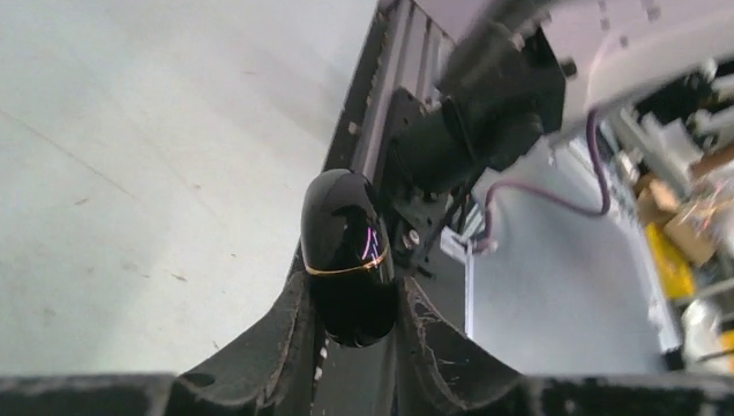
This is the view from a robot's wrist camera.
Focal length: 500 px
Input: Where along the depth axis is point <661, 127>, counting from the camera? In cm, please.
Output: 122.1 centimeters
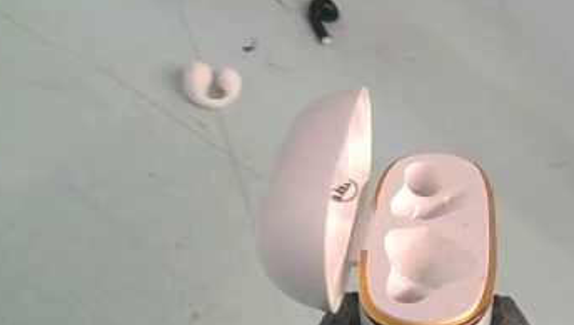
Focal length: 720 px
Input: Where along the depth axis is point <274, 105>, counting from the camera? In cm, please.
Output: 37.8 centimeters
